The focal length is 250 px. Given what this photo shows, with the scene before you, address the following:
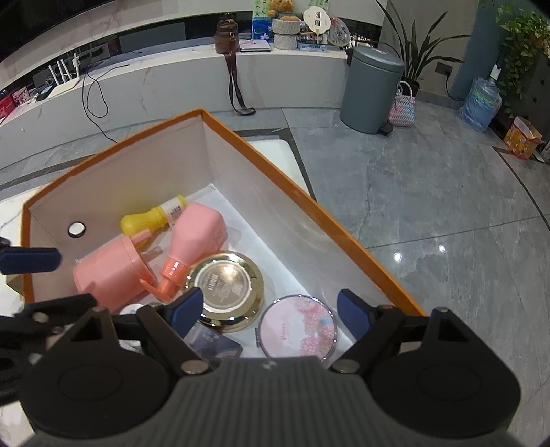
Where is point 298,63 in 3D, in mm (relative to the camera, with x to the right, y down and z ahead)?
(131, -784, 1023)

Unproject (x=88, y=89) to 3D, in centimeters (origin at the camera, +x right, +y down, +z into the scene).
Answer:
(-88.7, -68.6, 87.3)

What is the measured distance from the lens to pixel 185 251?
0.237 m

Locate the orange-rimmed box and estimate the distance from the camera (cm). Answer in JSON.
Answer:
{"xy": [309, 202], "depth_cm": 17.8}

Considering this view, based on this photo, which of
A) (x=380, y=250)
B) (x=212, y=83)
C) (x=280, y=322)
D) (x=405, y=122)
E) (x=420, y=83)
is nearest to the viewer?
(x=280, y=322)

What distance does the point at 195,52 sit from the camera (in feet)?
3.273

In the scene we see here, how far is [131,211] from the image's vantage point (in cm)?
26.9

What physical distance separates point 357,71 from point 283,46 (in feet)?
1.254

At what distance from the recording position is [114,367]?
49 mm

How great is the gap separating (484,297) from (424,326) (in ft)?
3.118

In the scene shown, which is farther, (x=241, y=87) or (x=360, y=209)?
(x=241, y=87)

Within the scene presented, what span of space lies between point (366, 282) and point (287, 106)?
1245mm

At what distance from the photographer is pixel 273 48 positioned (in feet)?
3.340

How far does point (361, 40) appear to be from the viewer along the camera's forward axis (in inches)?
40.96

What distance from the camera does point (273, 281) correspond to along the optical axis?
26.1 cm

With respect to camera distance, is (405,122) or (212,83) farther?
(405,122)

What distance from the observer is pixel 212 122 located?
0.771 feet

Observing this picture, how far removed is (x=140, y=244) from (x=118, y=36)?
1.441 meters
